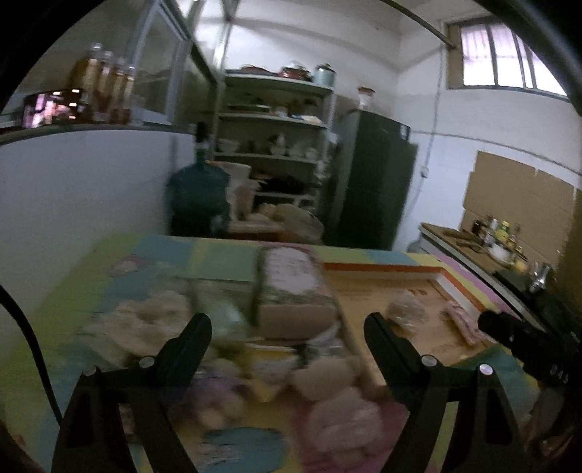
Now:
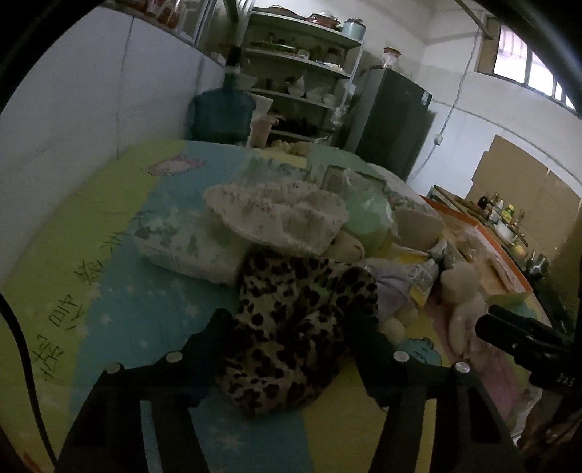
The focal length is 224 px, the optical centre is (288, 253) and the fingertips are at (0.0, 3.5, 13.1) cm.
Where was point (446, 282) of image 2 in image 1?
[297, 381]
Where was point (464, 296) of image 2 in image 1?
[322, 395]
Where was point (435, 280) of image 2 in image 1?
[288, 378]
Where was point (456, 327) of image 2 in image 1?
[312, 423]
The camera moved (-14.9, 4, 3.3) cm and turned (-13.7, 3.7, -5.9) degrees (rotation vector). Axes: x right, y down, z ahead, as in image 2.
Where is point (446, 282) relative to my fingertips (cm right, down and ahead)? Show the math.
Same point in image 1: (297, 381)
Lens distortion: too large to triangulate
Depth: about 15.1 cm
Right of the camera: about 13.2 cm
Down from the camera: about 2.4 cm
From the fingertips = (right, down, depth) - fingertips = (13.2, 2.4, 15.1) - (0.0, 3.5, 13.1) = (13.2, -1.1, 2.0) cm
If I closed now, would that point be between the fingertips? no
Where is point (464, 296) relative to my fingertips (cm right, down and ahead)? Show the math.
Same point in image 1: (322, 395)
Lens distortion: too large to triangulate
Depth: about 14.6 cm
Right of the camera: about 15.1 cm
Down from the camera: about 3.7 cm
From the fingertips = (right, down, depth) - fingertips = (15.1, 3.7, 14.6) - (0.0, 3.5, 13.1) = (15.1, 0.2, 1.5) cm
If I closed now, would that point be between the fingertips? no
